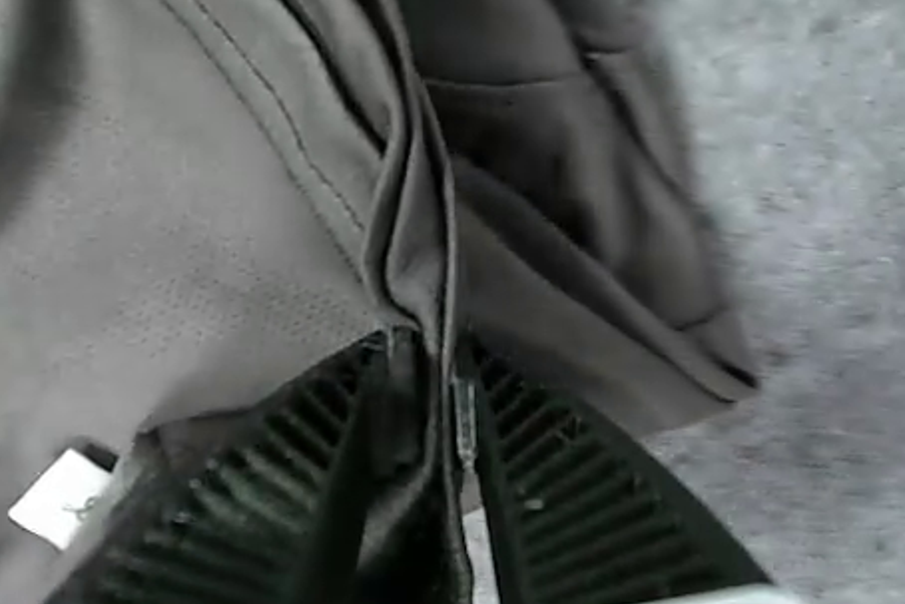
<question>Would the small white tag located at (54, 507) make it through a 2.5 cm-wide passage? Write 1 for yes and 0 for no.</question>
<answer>1</answer>
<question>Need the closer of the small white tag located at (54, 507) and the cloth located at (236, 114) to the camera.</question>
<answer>That would be the cloth.</answer>
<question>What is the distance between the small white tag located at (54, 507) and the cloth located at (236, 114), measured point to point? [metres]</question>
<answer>About 0.101 m apart.</answer>
